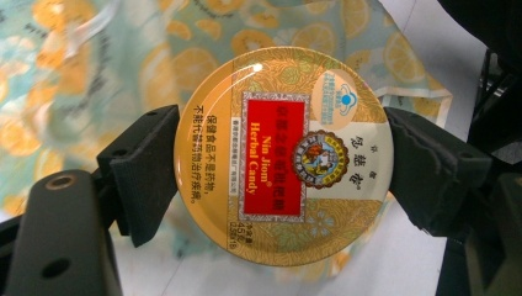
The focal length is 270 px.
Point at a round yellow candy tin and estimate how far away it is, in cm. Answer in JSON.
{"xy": [283, 147], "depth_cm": 7.7}
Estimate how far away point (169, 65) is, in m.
0.258
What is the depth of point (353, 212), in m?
0.077
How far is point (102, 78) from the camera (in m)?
0.244
